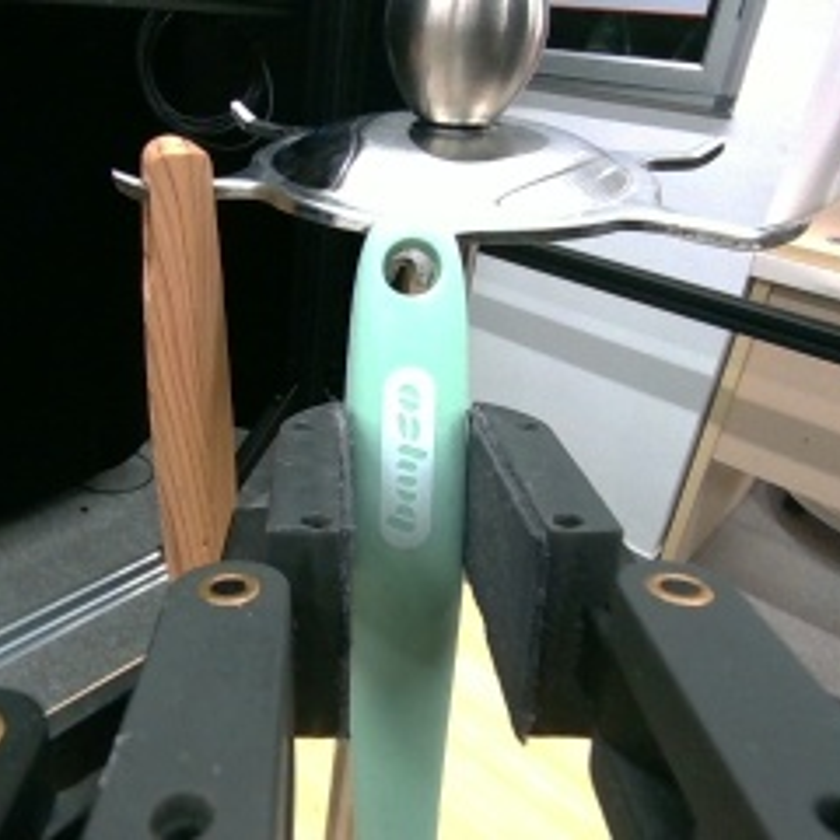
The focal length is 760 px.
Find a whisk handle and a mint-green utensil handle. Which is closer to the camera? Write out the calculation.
Whisk handle: at (183, 351), depth ≈ 15.4 cm
Mint-green utensil handle: at (407, 509), depth ≈ 11.1 cm
Depths: 11.1 < 15.4
Closer to the camera: mint-green utensil handle
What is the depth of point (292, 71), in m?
1.373
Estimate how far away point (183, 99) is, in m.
1.384
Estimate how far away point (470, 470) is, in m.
0.108
